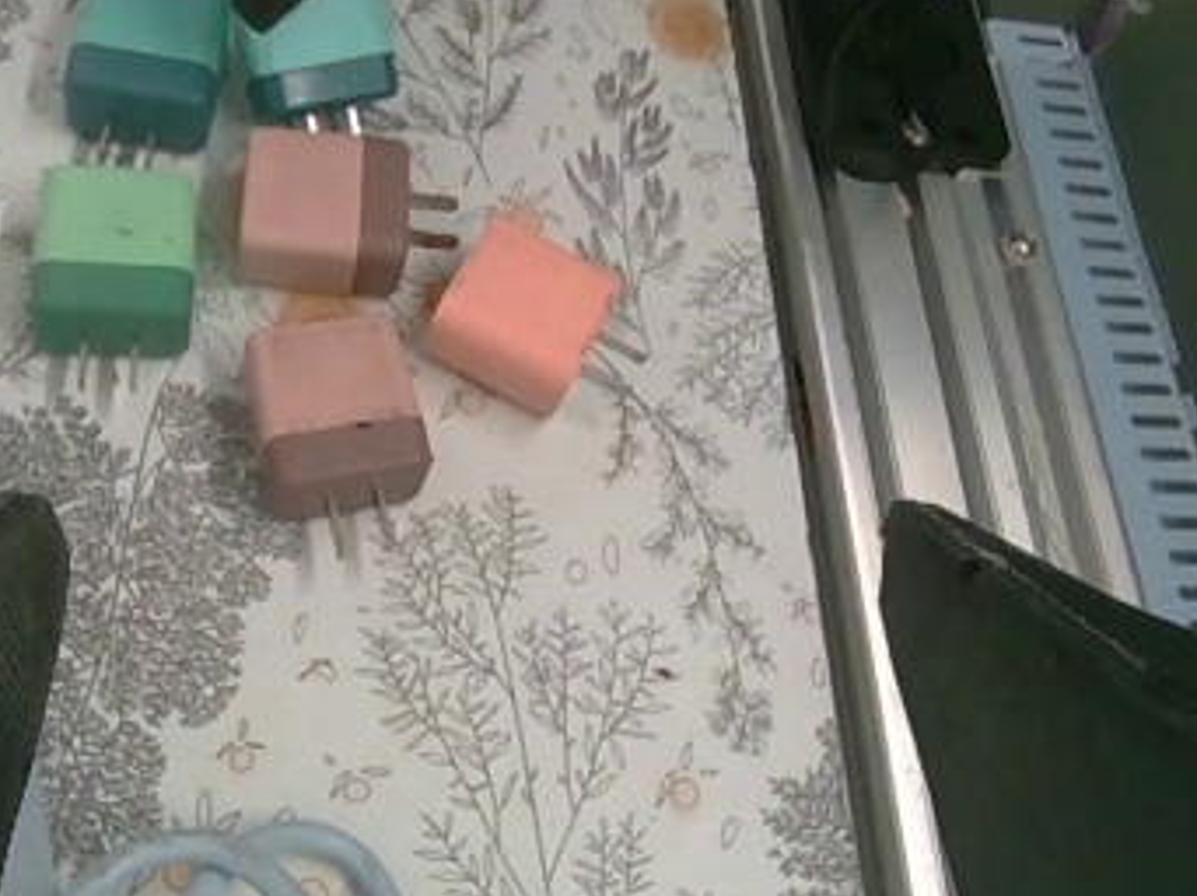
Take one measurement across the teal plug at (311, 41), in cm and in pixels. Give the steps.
True size ≈ 4.5 cm
Edge pixels: (243, 56), (391, 25)
Size in the image = √((391 - 243)² + (56 - 25)²) = 151 px
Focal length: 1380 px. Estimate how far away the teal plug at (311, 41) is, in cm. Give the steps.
Depth = focal length · true size / size in the image = 1380 · 4.5 / 151 = 41.1 cm
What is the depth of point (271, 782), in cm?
32.8
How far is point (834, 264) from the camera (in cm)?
43.6
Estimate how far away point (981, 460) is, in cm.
41.0
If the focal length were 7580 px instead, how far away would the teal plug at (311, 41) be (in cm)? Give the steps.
Depth = focal length · true size / size in the image = 7580 · 4.5 / 151 = 225.9 cm
